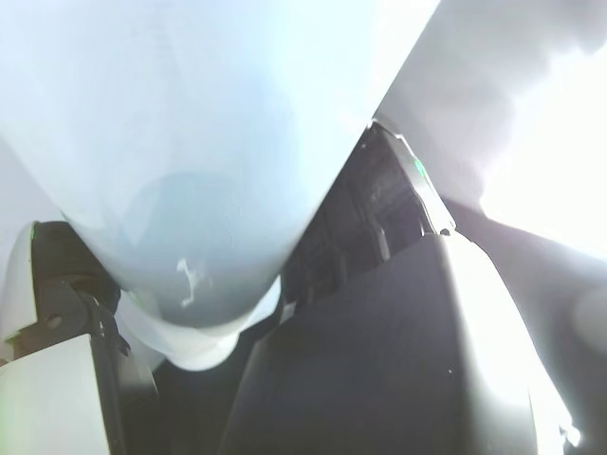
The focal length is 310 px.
1. Under 100 mm from the camera, the surface at (x=531, y=132)? (yes/no)
No
2. What's the depth of the surface at (x=570, y=103) in this frame (millimetres)? Number only.
300
3. From the camera's point of view, is the surface at (x=536, y=186) more than 300 mm away? (yes/no)
Yes
